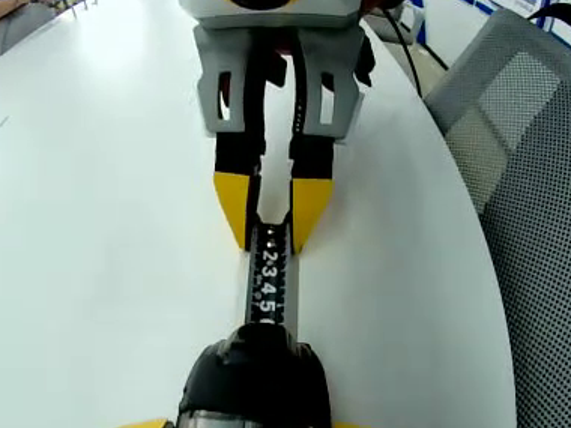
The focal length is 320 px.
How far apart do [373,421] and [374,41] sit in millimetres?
505

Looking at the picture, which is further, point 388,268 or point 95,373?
point 388,268

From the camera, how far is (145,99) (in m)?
0.324

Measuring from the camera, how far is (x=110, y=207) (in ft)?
0.724

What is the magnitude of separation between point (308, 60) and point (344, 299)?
0.135m

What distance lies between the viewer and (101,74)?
393 millimetres

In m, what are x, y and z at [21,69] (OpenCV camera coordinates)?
(-0.620, -0.407, 0.526)

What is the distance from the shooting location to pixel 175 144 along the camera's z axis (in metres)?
0.266

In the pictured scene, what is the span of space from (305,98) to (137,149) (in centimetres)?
17.7

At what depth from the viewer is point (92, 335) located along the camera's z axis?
157 mm

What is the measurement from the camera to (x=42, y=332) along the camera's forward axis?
0.154 meters

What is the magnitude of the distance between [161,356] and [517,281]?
266mm

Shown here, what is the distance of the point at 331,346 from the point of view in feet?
0.530

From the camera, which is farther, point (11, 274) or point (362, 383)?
point (11, 274)

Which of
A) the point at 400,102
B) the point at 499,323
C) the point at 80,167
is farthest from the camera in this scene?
the point at 400,102

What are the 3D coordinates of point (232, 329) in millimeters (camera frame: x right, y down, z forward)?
(-29, 64, 166)

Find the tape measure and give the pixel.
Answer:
(251, 398)

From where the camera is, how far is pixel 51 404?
0.126 meters
